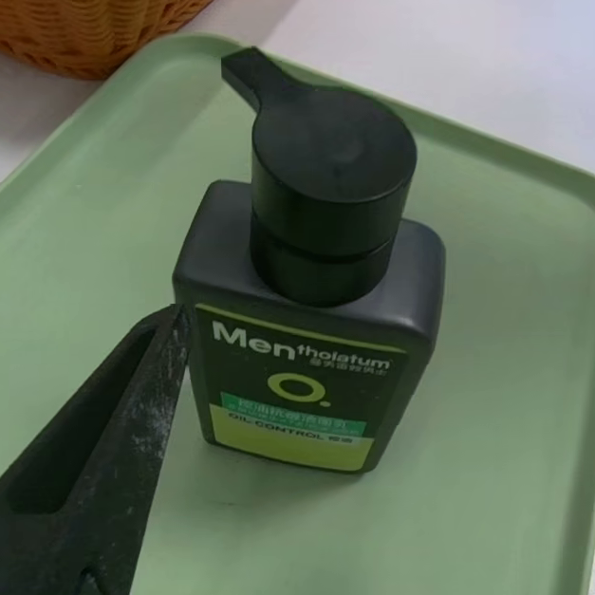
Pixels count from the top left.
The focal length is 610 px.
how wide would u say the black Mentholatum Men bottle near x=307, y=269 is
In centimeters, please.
6.1cm.
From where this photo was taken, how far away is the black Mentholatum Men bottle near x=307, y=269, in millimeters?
127mm.
